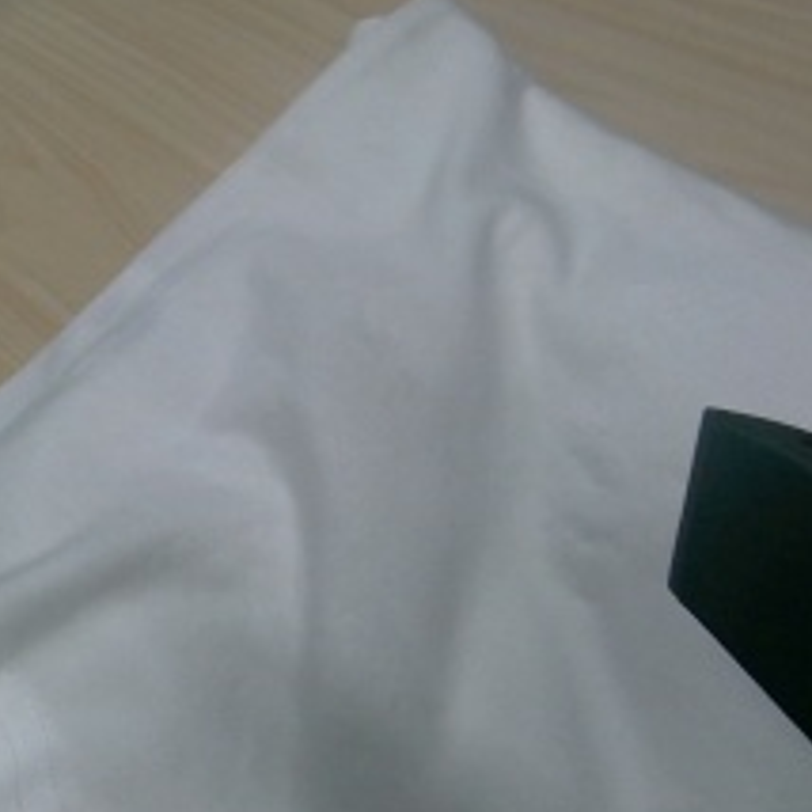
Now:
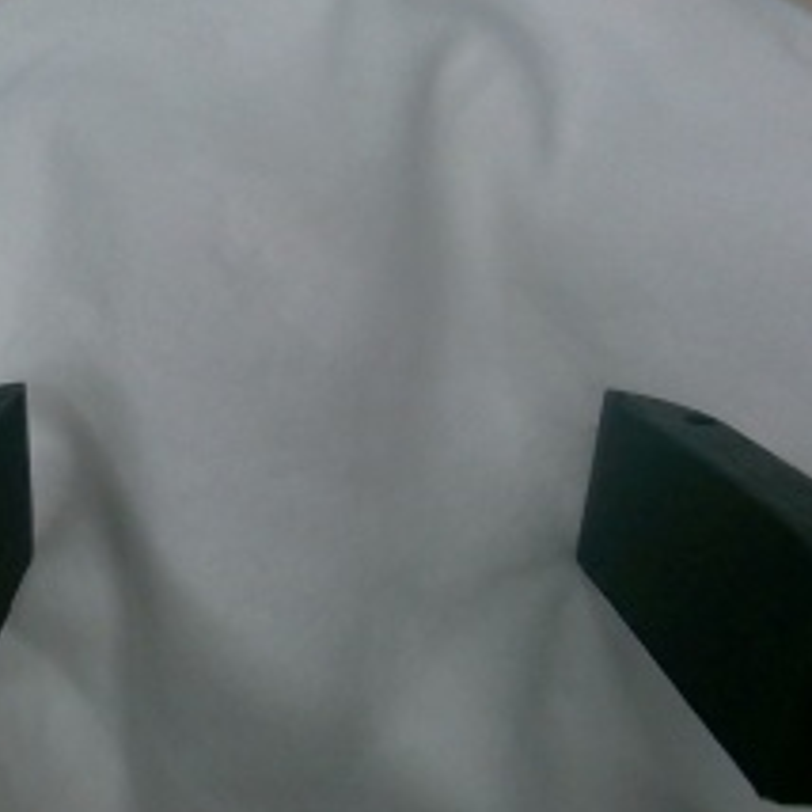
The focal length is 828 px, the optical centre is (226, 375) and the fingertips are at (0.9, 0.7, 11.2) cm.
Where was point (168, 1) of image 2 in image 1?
[322, 189]
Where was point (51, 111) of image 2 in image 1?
[248, 255]
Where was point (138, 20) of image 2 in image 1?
[302, 201]
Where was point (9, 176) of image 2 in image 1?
[224, 292]
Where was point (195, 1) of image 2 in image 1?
[339, 189]
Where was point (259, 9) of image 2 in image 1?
[380, 193]
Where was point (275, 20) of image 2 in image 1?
[390, 200]
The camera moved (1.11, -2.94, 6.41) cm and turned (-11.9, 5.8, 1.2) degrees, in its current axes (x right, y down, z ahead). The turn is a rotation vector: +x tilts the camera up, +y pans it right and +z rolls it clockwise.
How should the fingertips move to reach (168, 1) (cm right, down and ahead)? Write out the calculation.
In image 1: (322, 189)
Lens distortion: small
With the camera's turn undone = (322, 189) rotated by (11.9, -5.8, -1.2) degrees = (235, -3)
Parallax in x = 235 - 168 = 67 px
Pixels from centre = 235 - 226 = 9 px
Depth = (focal length · move right - pixels from centre · move ahead) / parallax = (828 · 1.11 - 9 · 6.41) / 67 = (919.08 - 57.69) / 67 = 861.39 / 67 = 12.9 cm
Right of the camera = (x - centre x) · depth / focal length = (168 - 226) · 12.9 / 828 = -0.9 cm
Down from the camera = (y - centre y) · depth / focal length = (1 - 375) · 12.9 / 828 = -5.8 cm
Offset = (right, down, depth) - fingertips = (-0.9, -5.8, 12.9) - (0.9, 0.7, 11.2) = (-1.8, -6.5, 1.7) cm
If I closed now, would that point be between the fingertips? no
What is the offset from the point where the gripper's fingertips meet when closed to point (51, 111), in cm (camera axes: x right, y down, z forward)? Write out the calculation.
In image 1: (248, 255)
Lens distortion: small
With the camera's turn undone = (248, 255) rotated by (11.9, -5.8, -1.2) degrees = (158, 71)
Parallax in x = 158 - 51 = 107 px
Pixels from centre = 158 - 226 = -68 px
Depth = (focal length · move right - pixels from centre · move ahead) / parallax = (828 · 1.11 - (-68) · 6.41) / 107 = (919.08 - (-435.88)) / 107 = 1354.96 / 107 = 12.7 cm
Right of the camera = (x - centre x) · depth / focal length = (51 - 226) · 12.7 / 828 = -2.7 cm
Down from the camera = (y - centre y) · depth / focal length = (111 - 375) · 12.7 / 828 = -4.0 cm
Offset = (right, down, depth) - fingertips = (-2.7, -4.0, 12.7) - (0.9, 0.7, 11.2) = (-3.6, -4.7, 1.5) cm
If I closed now, would that point be between the fingertips? no
